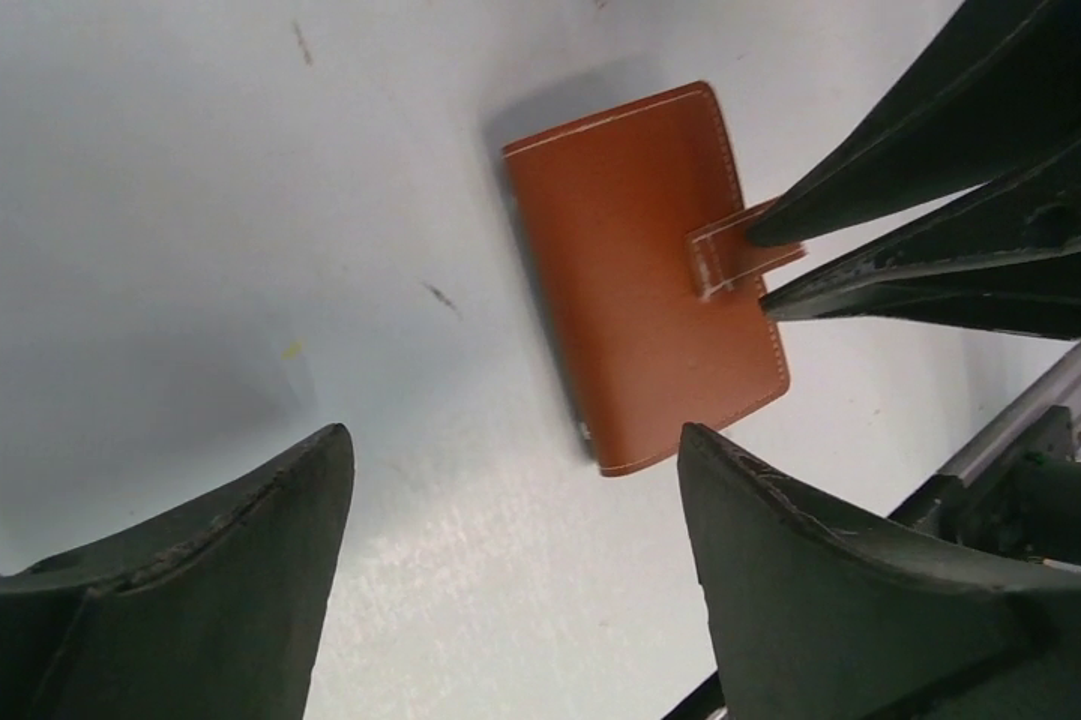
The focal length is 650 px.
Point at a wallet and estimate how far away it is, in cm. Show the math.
Position in the image: (647, 263)
Edges: (550, 313), (758, 247)
Span in the image = √((758 − 550)² + (313 − 247)²) = 218 px
Real span ≈ 6.6 cm
Distance = focal length × real span ÷ span in the image = 650 × 6.6 ÷ 218 = 19.7 cm
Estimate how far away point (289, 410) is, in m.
0.16
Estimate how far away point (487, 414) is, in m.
0.19
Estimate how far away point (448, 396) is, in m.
0.18
